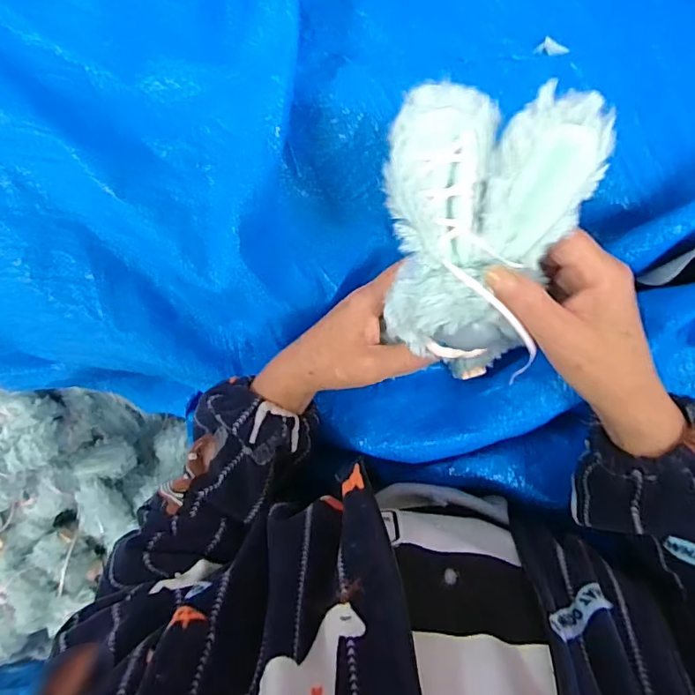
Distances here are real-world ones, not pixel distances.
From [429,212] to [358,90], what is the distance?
17.9 centimetres

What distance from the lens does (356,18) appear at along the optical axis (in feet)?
1.312

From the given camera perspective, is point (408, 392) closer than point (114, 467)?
Yes

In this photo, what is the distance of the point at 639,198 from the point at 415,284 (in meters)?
0.206

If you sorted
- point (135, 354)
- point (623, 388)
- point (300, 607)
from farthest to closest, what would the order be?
1. point (135, 354)
2. point (623, 388)
3. point (300, 607)

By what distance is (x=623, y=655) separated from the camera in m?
0.247

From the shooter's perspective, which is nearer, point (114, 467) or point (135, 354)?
point (135, 354)

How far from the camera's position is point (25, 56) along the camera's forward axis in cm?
40.1

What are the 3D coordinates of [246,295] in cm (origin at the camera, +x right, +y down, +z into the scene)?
(-7.9, -4.0, 39.2)

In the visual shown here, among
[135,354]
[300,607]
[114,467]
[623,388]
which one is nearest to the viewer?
[300,607]

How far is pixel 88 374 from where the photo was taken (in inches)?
18.63

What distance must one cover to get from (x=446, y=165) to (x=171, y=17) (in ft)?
0.821

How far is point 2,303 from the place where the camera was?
42.0 centimetres

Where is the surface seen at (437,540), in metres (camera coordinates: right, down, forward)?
(0.056, 0.121, 0.316)

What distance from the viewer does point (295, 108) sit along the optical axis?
395 millimetres

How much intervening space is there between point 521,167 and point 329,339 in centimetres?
16.2

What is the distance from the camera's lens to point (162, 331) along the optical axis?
0.424 meters

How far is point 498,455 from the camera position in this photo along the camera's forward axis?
15.64 inches

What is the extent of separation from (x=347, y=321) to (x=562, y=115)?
173 mm

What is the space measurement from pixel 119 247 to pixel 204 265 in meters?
0.085

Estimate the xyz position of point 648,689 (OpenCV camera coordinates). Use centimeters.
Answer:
(14.0, 15.9, 23.5)

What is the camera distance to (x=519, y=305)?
273 millimetres

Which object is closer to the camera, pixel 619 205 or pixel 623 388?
pixel 623 388
